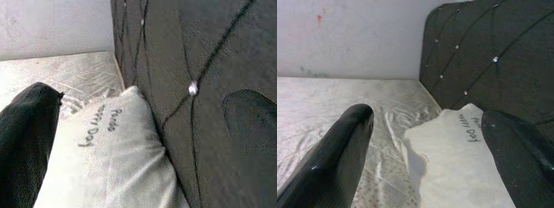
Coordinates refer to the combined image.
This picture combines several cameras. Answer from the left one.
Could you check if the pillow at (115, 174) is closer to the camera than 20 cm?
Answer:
No.
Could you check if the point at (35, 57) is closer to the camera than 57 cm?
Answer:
No.
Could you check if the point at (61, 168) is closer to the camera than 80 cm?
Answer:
Yes.
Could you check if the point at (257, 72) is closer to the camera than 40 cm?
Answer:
Yes.
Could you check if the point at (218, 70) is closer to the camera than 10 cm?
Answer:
No.
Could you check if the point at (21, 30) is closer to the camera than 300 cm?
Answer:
Yes.
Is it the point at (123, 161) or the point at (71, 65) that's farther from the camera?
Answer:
The point at (71, 65).
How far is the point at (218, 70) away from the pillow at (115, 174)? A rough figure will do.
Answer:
22 cm.
